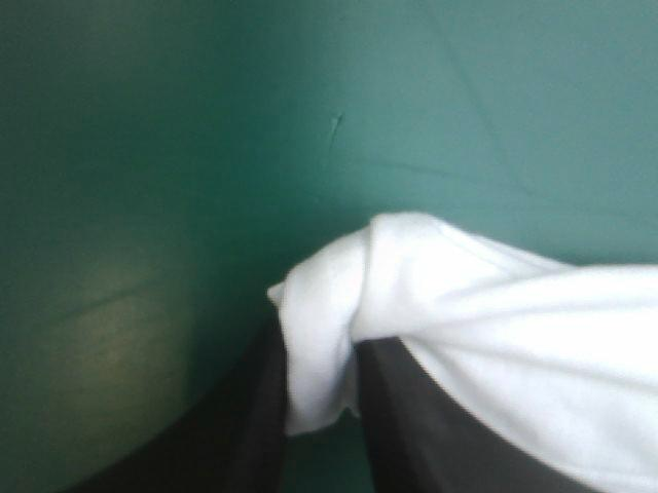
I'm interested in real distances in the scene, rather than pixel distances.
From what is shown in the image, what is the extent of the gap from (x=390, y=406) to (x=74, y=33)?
126 mm

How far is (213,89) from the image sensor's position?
0.138 m

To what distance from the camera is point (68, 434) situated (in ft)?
0.470

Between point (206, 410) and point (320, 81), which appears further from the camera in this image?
point (320, 81)

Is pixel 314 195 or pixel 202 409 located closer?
pixel 202 409

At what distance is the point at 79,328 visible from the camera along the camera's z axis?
140 millimetres

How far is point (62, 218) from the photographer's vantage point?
0.467ft

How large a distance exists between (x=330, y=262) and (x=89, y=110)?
83 millimetres

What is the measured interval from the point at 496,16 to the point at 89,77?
0.360 ft

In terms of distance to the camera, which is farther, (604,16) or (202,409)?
(604,16)

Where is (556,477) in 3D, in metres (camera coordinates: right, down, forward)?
(0.028, 0.031, 0.061)

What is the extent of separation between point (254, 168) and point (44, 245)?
0.063 meters

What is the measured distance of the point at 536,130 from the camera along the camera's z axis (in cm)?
13.5

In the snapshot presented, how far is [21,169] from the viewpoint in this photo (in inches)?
5.61

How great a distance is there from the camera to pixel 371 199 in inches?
5.39

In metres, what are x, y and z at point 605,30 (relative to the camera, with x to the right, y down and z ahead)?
(0.073, -0.050, 0.133)

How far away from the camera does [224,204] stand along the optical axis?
0.456 ft

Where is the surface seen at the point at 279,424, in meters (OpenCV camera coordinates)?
(-0.009, 0.039, 0.097)

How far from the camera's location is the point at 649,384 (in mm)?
111

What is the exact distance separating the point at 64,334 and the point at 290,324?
78 mm
